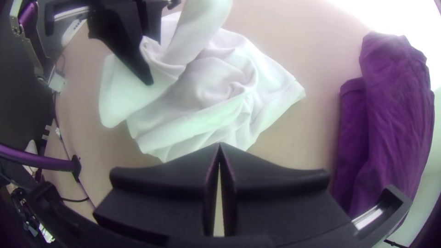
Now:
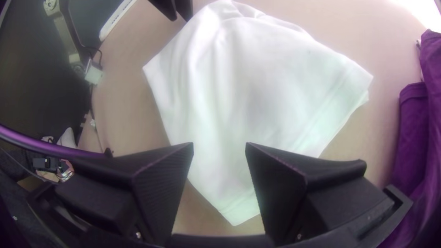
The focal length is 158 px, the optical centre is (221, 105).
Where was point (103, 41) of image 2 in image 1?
[65, 47]
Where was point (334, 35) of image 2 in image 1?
[276, 42]
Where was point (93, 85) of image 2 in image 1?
[56, 93]
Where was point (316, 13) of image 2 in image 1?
[262, 23]
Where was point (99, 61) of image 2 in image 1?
[62, 68]
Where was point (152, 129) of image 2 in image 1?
[115, 133]
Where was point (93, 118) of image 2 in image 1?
[58, 127]
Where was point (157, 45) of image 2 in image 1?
hidden
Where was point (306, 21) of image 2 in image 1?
[251, 31]
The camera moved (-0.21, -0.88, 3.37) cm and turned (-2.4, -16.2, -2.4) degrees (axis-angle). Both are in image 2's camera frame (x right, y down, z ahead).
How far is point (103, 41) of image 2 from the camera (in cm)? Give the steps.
In image 1: (65, 47)
Lens distortion: too large to triangulate
Depth ≈ 58.4 cm
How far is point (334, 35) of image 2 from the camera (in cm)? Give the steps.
In image 1: (276, 42)
Lens distortion: too large to triangulate
Depth ≈ 17.3 cm
